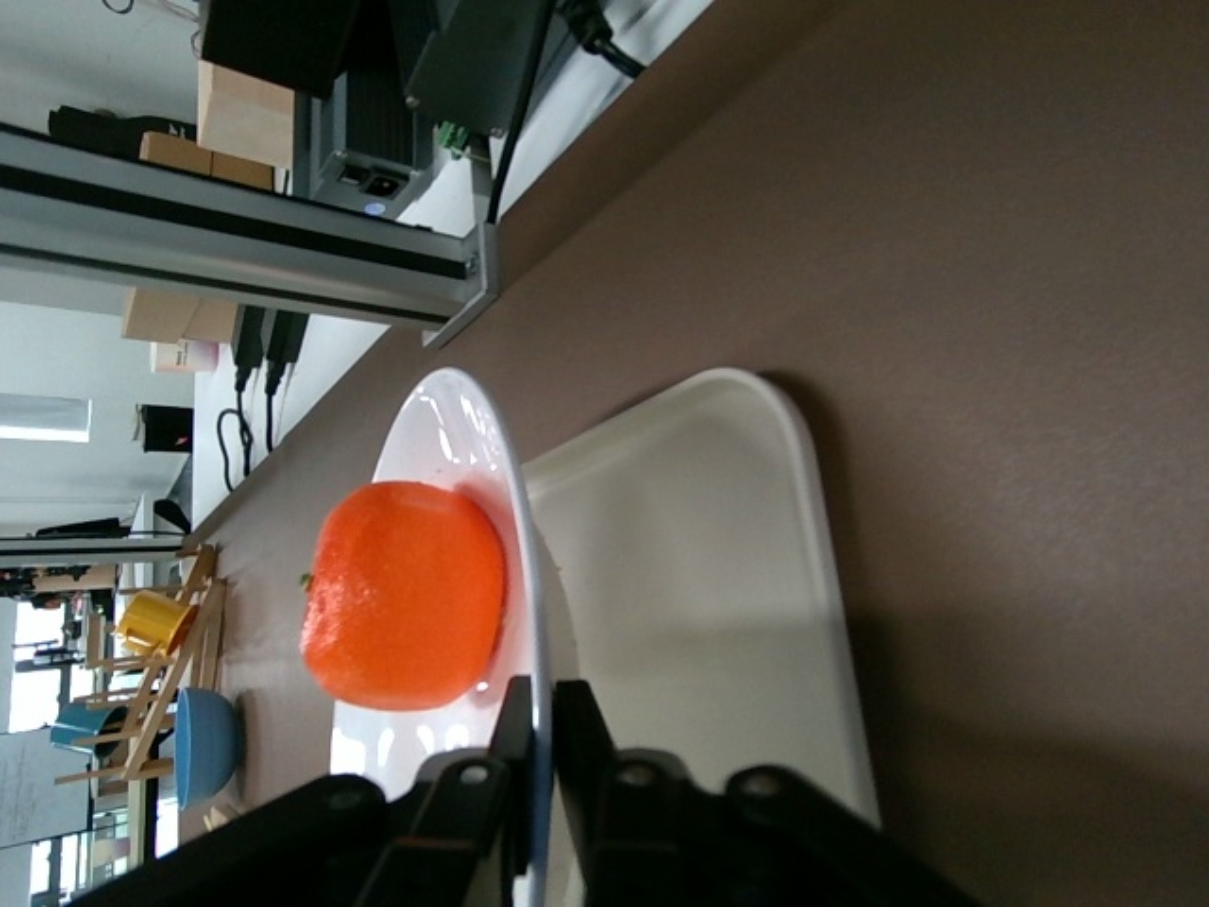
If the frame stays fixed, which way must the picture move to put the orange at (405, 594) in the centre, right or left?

right

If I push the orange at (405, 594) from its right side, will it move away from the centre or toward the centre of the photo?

away from the centre

